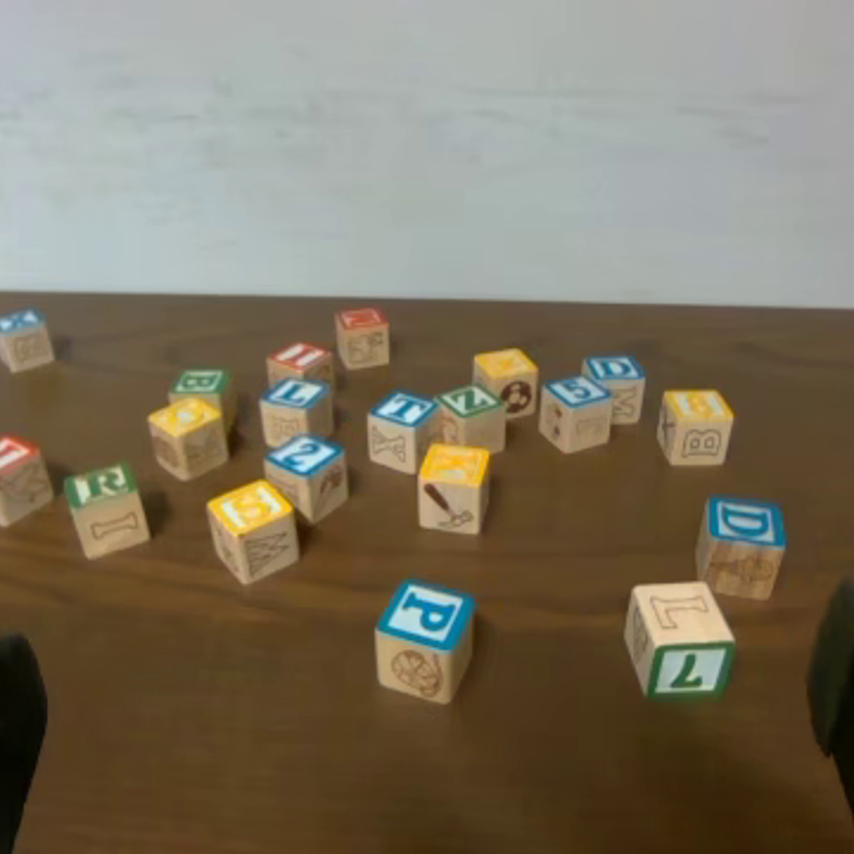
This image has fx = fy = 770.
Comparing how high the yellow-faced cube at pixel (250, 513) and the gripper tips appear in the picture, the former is higher.
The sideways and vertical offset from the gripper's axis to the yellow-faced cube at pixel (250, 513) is 3.0 inches to the left and 4.3 inches down.
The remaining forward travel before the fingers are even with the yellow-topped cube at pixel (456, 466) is 10.1 inches.
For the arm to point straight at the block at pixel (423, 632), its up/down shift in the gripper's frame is 4.6 inches down.
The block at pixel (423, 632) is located 7.6 inches from the end effector's fingertips.
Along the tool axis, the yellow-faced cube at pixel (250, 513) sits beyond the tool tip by 8.8 inches.
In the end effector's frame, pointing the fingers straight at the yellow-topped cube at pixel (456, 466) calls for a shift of 0.6 inches to the right and 4.0 inches down.
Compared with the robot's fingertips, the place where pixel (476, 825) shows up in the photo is lower.
